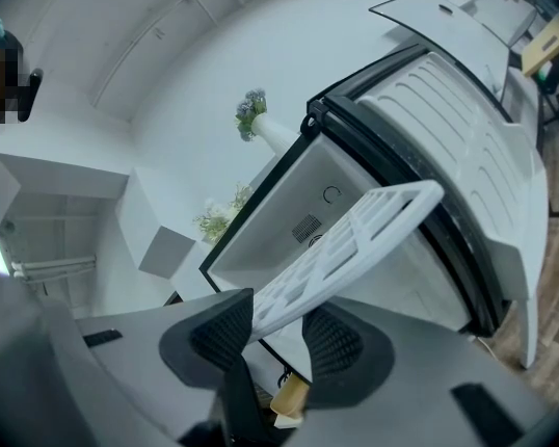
Pixel column 334, row 351 vs pixel column 330, row 186, which is nearer the lens?
Pixel column 334, row 351 is closer to the camera.
Which is further into the scene, pixel column 276, row 252 or pixel column 183, row 177?
Pixel column 183, row 177 lies farther out.
Estimate depth: pixel column 230, row 265. Give it in inches.
Roughly 14.6 inches.
For this image, is pixel column 317, row 109 less than 9 inches away from the camera? Write 1 for yes and 0 for no.
1
